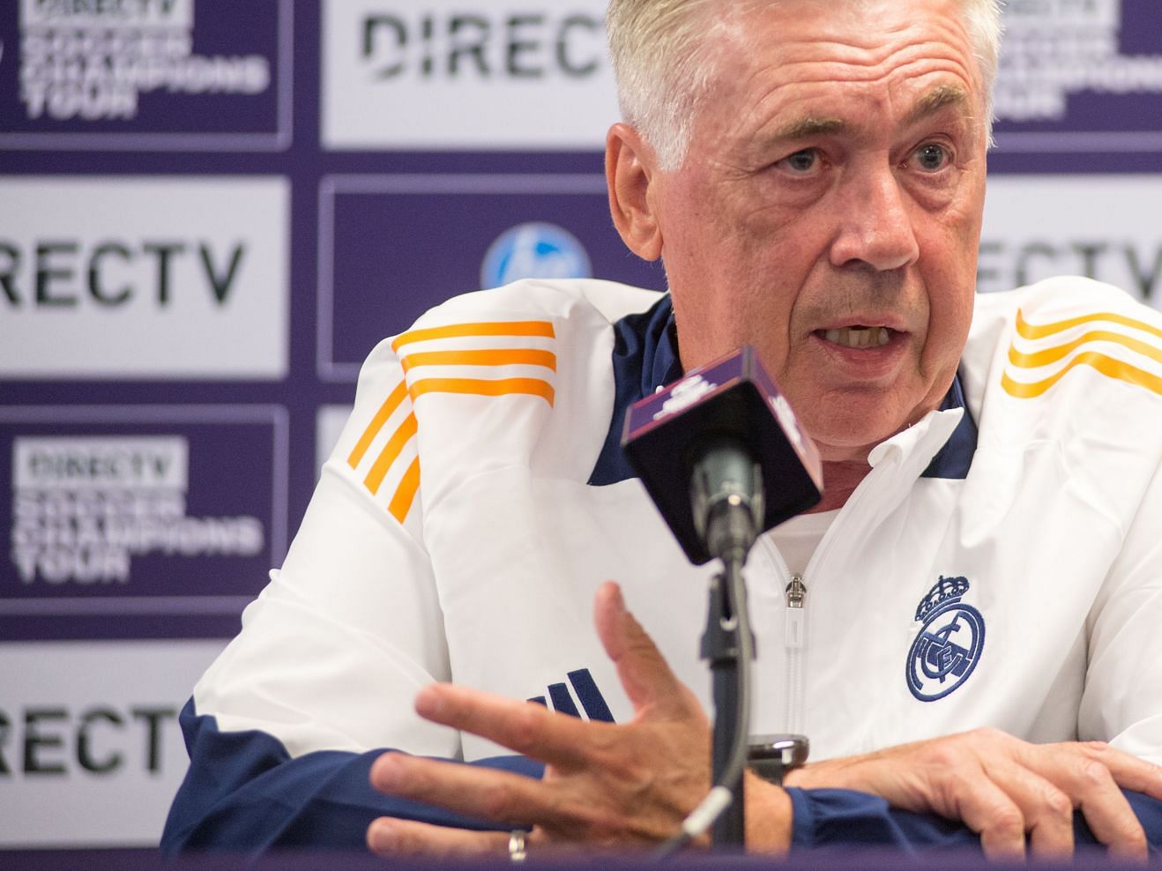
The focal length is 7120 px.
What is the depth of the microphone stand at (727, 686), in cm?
300.1
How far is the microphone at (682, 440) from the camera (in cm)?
330.4
